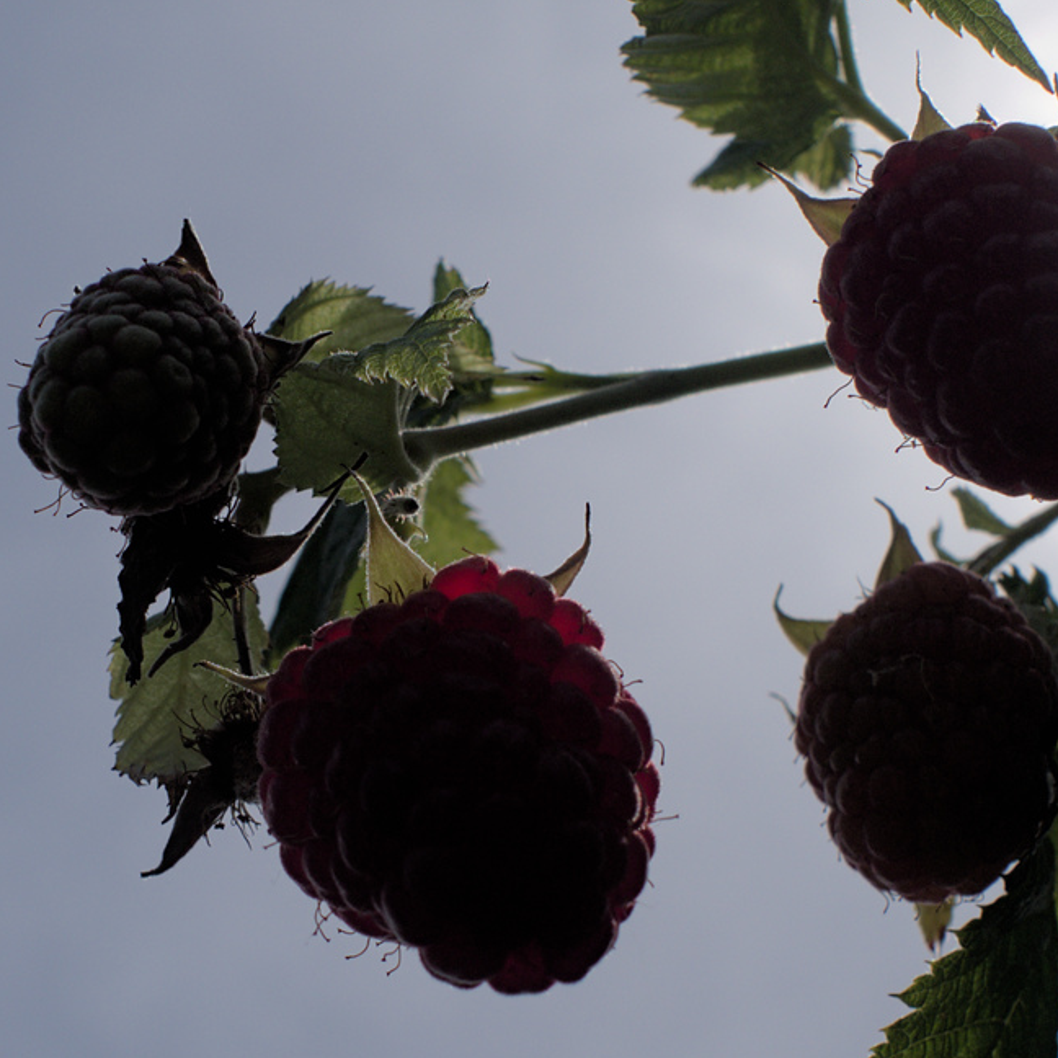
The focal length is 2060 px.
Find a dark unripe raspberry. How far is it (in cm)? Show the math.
Location: (464, 781)
Edge pixels: (356, 617), (590, 964)
Size in pixels = sqrt((590 - 356)^2 + (964 - 617)^2) = 419 px
Real size: about 2.0 cm
Depth = focal length * real size / size in pixels = 2060 * 2.0 / 419 = 9.8 cm
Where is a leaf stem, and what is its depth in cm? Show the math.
Location: (606, 402)
Edge pixels: (405, 449), (826, 348)
Size in pixels = sqrt((826 - 405)^2 + (449 - 348)^2) = 433 px
Real size: about 2.6 cm
Depth = focal length * real size / size in pixels = 2060 * 2.6 / 433 = 12.4 cm
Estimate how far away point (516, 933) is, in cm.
9.8
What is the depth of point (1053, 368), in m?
0.104
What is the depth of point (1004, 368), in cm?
10.5
